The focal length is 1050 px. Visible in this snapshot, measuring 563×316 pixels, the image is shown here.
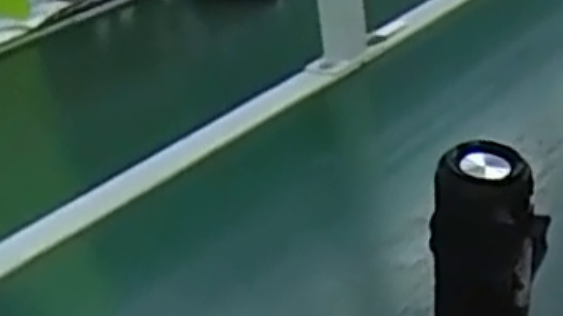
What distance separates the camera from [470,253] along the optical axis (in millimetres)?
699

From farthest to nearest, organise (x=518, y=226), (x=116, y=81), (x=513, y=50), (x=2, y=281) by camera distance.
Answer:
(x=116, y=81) → (x=513, y=50) → (x=2, y=281) → (x=518, y=226)

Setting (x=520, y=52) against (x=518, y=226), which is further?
(x=520, y=52)

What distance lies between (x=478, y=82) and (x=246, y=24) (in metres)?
0.585

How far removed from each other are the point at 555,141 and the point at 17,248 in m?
0.538

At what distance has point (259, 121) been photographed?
1192mm

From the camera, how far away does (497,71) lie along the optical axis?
1.276 meters

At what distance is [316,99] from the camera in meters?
1.263

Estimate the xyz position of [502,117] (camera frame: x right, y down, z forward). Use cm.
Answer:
(23.8, -4.4, 112.8)

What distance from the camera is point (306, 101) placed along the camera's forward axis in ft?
4.105

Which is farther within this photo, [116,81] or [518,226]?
[116,81]

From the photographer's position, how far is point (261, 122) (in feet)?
3.886

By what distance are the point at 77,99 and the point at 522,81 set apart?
0.838m

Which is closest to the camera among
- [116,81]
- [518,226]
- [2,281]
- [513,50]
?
[518,226]

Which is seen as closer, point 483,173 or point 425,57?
point 483,173

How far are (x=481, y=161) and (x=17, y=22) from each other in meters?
1.156

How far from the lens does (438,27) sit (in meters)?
1.408

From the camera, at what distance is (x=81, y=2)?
1.739 metres

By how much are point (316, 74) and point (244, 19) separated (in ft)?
1.527

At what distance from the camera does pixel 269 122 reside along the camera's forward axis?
46.52 inches

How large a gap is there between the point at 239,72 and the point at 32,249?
2.845 feet

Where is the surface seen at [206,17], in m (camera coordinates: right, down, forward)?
(-0.125, -0.235, 1.788)

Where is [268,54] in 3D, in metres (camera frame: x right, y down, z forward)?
(-0.021, -0.170, 1.746)
